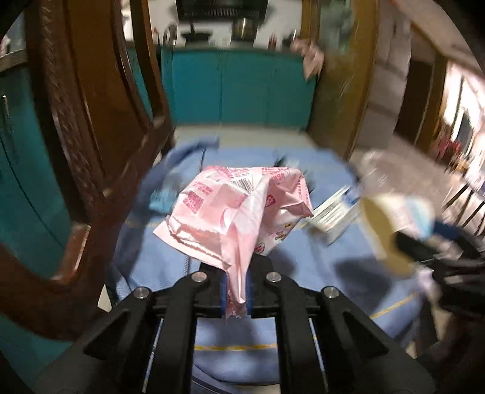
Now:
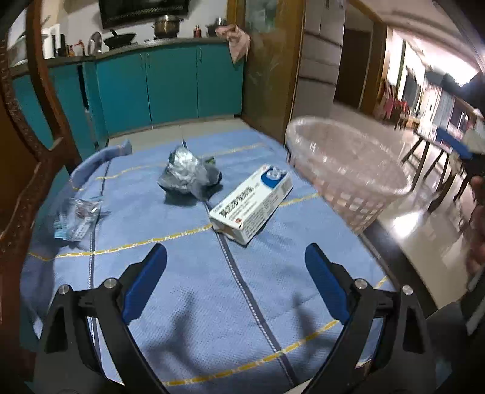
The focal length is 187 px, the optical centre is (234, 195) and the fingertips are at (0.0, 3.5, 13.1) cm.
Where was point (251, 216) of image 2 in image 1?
[337, 224]
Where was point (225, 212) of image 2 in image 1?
[320, 216]
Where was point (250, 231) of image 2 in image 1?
[335, 234]
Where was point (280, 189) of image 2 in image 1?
[356, 208]
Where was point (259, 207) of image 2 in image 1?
[342, 218]
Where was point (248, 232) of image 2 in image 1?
[333, 234]
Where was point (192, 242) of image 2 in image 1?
[289, 236]
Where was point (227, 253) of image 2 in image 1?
[315, 248]
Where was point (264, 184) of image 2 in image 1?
[345, 202]
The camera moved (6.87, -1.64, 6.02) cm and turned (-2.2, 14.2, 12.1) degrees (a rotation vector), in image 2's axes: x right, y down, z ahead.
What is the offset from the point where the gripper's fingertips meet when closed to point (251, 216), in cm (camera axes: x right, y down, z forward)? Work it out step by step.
Same point in image 1: (337, 224)
Lens distortion: too large to triangulate
Estimated depth ≈ 19.6 cm
Right of the camera = (x − centre x) × depth / focal length = (251 − 234) × 19.6 / 187 = 1.8 cm
Down from the camera = (y − centre y) × depth / focal length = (216 − 195) × 19.6 / 187 = 2.2 cm
Offset = (right, down, depth) − fingertips = (1.8, 2.2, 19.6) − (0.0, 3.5, 13.1) = (1.8, -1.3, 6.5) cm
Would closing now pinch that exact spot? no
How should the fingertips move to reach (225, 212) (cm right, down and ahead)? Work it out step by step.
Same point in image 1: (320, 216)
Lens distortion: too large to triangulate
Estimated depth ≈ 19.9 cm
Right of the camera = (x − centre x) × depth / focal length = (225 − 234) × 19.9 / 187 = -1.0 cm
Down from the camera = (y − centre y) × depth / focal length = (212 − 195) × 19.9 / 187 = 1.8 cm
Offset = (right, down, depth) − fingertips = (-1.0, 1.8, 19.9) − (0.0, 3.5, 13.1) = (-1.0, -1.7, 6.8) cm
Would closing now pinch that exact spot? no
